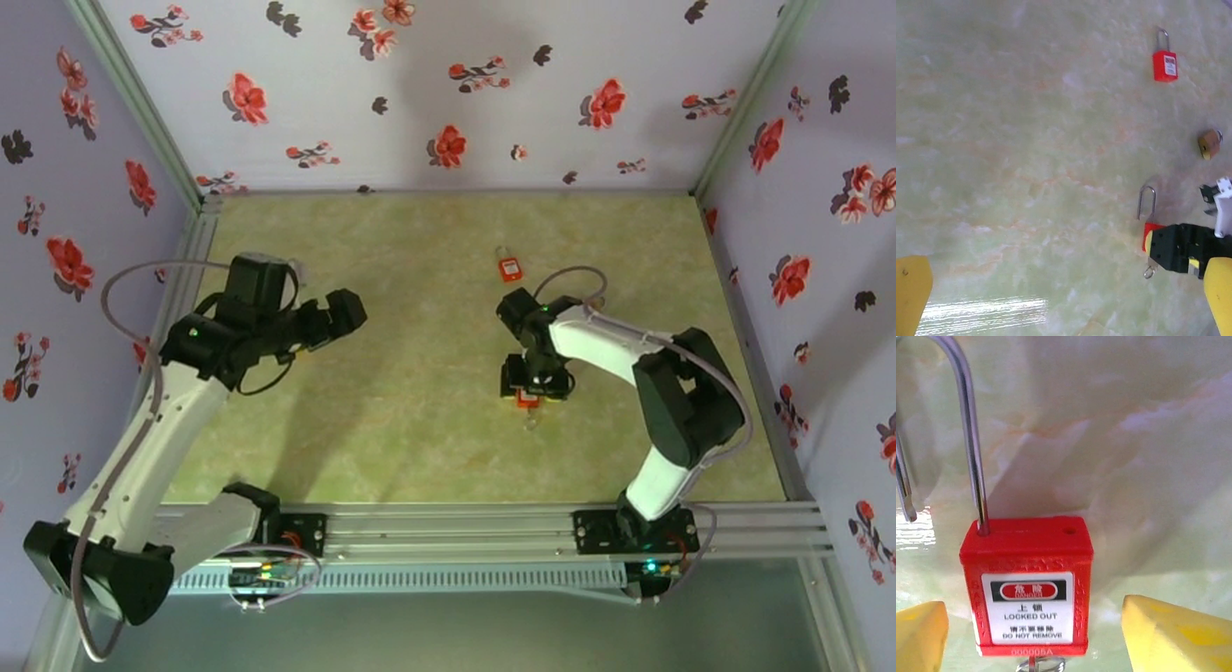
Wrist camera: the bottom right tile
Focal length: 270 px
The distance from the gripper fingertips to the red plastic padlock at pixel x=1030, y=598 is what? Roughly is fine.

About 0.01 metres straight-line.

